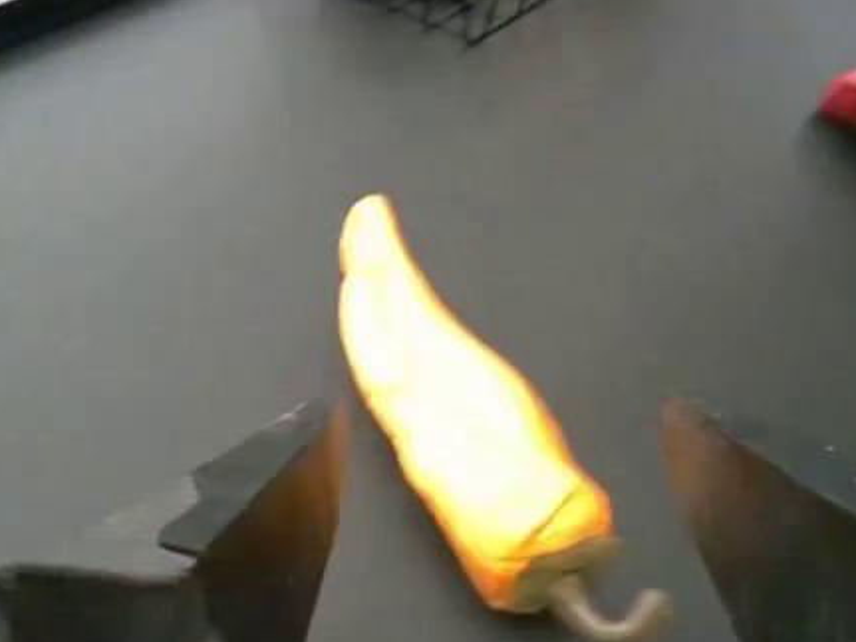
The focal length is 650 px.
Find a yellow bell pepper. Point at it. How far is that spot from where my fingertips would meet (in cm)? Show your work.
Where the fingertips would meet: at (499, 429), depth ≈ 11.0 cm
Yellow bell pepper: at (521, 509), depth ≈ 13.2 cm
Forward = object depth - fingertip depth = 13.2 - 11.0 = 2.2 cm
Right of the fingertips ≈ 0.7 cm
Down from the fingertips ≈ 2.0 cm
Total distance = sqrt(forward^2 + right^2 + down^2) = sqrt(2.2^2 + 0.7^2 + 2.0^2) = 3.1 cm
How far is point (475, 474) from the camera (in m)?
0.138
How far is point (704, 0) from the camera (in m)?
0.344
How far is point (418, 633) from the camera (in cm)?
14.6
